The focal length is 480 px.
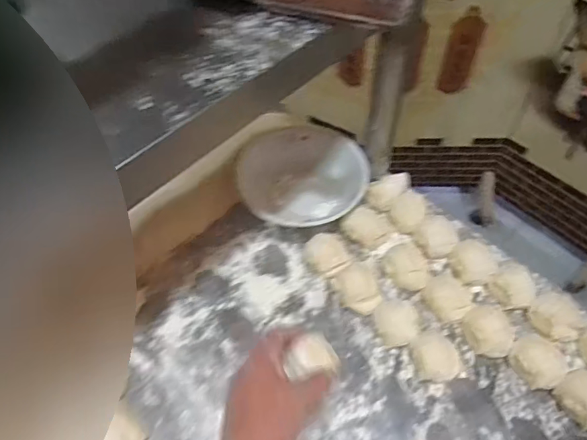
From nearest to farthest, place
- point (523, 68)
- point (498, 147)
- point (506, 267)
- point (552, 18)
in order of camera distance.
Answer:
point (506, 267)
point (552, 18)
point (523, 68)
point (498, 147)

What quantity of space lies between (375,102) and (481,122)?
2.801ft

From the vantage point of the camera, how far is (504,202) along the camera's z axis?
1500mm

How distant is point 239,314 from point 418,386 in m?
0.215

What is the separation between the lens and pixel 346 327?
1.855ft

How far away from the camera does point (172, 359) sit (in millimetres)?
541

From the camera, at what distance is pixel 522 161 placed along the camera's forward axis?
1.327 m

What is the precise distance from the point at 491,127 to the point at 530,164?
156 millimetres

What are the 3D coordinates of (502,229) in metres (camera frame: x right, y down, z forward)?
(0.677, 0.032, 1.558)

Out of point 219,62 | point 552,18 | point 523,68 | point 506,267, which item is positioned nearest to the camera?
point 219,62

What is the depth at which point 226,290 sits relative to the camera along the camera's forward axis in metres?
0.584

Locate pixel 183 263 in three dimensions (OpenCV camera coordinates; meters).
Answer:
(-0.141, 0.056, 0.615)

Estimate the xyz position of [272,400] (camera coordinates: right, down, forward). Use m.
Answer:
(-0.017, 0.142, 0.377)

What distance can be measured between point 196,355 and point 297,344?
156mm

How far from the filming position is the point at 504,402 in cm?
50.8

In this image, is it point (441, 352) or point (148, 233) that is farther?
point (148, 233)

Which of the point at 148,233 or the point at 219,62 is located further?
the point at 148,233

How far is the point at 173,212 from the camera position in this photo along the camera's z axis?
0.613m

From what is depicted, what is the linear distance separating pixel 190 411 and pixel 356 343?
198mm

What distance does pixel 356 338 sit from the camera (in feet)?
1.844

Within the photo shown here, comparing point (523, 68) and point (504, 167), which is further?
point (504, 167)

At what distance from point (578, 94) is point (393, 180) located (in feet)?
2.303

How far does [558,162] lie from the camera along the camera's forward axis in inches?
49.17
